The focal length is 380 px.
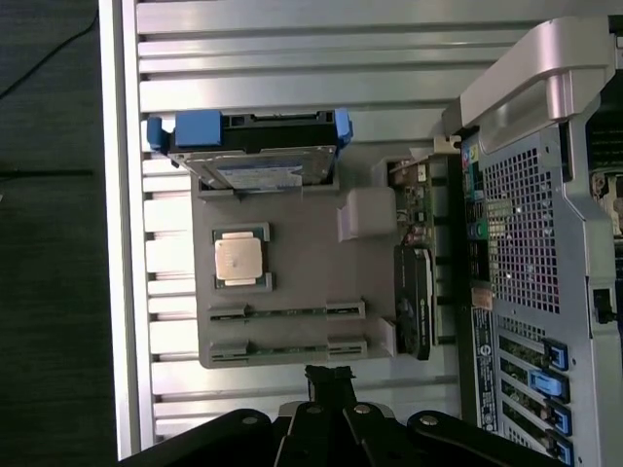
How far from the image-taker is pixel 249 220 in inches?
14.59

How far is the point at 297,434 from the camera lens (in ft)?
0.302

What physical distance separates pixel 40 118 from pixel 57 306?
23.82 inches

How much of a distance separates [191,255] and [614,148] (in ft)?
1.404

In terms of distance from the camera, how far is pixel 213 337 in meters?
0.368

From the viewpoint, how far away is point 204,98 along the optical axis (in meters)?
0.382

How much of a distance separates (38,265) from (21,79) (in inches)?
23.63

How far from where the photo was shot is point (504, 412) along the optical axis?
0.352m

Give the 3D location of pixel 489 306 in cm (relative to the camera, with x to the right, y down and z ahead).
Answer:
(15.5, 6.0, 33.2)

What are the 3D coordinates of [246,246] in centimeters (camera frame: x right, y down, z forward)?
(-5.9, 0.8, 35.7)

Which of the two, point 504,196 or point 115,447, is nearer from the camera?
point 504,196

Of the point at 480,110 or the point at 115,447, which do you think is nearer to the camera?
the point at 480,110

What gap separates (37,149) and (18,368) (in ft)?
2.265

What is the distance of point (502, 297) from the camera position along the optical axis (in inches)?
12.28

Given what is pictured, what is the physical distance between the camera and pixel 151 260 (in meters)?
0.376

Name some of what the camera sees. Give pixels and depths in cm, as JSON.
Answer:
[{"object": "ram", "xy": [288, 346], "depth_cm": 36.9}, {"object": "processor", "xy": [240, 257], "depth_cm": 35.7}, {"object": "upright expansion card", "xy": [413, 293], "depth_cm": 31.1}, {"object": "grey parts tray", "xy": [311, 249], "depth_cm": 37.2}, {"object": "hard drive", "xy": [259, 165], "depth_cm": 26.1}]

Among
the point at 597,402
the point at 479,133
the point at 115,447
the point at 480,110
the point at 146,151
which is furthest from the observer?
the point at 115,447

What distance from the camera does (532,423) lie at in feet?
0.999
